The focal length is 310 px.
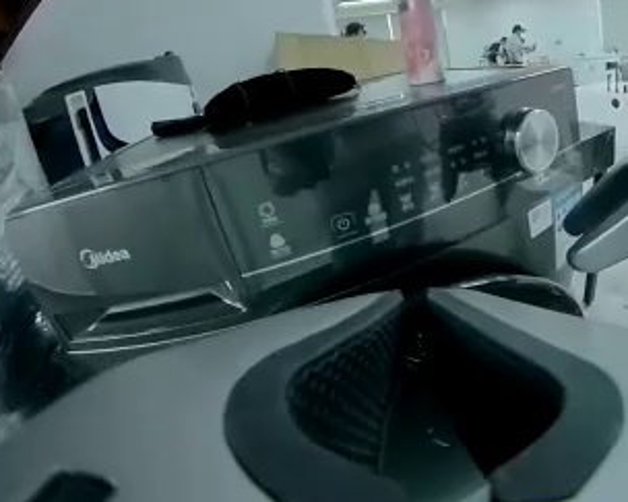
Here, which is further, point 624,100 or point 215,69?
point 624,100

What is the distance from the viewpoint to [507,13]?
143.71 inches

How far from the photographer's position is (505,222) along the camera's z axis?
0.904ft

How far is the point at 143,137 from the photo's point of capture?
0.994m

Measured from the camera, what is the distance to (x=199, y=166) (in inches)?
8.66

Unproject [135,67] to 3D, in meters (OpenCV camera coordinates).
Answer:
(-0.656, -0.567, 0.926)

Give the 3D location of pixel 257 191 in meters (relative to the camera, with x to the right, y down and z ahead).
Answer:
(-0.042, -0.042, 0.230)

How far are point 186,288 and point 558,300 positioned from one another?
1.174 feet

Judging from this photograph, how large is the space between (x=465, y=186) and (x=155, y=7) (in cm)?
161.7

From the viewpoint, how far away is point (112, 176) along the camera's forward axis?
0.245m

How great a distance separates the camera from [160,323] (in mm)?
278

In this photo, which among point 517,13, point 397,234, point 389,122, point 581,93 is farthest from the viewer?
point 517,13

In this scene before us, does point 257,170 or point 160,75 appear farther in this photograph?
point 160,75

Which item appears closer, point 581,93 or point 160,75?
point 160,75

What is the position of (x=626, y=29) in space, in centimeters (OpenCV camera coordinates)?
(444.1, -286.6, 217.2)

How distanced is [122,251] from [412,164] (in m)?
0.238

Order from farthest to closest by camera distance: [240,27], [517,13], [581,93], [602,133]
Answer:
1. [517,13]
2. [581,93]
3. [240,27]
4. [602,133]

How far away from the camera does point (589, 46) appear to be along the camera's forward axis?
9.246 feet

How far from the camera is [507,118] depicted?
230 millimetres

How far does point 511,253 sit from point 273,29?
5.010 ft

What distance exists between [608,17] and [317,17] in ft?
16.148

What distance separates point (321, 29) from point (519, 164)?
153.2 centimetres

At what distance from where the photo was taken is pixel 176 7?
1.148 metres
